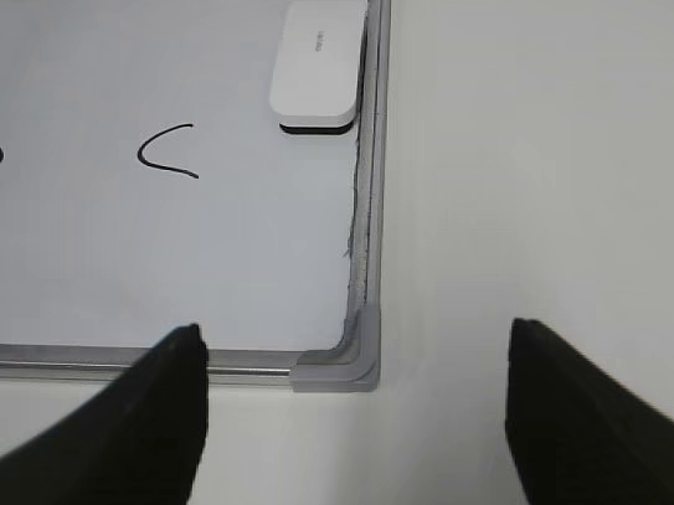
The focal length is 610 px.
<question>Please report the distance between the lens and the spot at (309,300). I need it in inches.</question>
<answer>14.6 in, roughly.</answer>
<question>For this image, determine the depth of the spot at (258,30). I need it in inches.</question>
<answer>The camera is 20.5 in from the spot at (258,30).</answer>
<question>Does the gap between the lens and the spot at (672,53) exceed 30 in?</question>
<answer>no</answer>
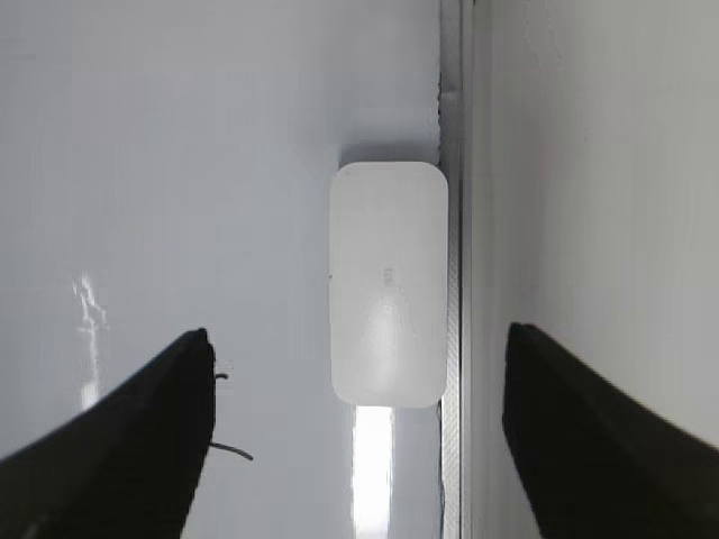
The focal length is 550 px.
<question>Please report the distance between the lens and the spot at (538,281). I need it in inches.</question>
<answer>12.1 in, roughly.</answer>
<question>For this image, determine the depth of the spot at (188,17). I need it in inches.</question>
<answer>The camera is 12.1 in from the spot at (188,17).</answer>
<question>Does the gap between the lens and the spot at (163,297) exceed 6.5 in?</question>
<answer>yes</answer>
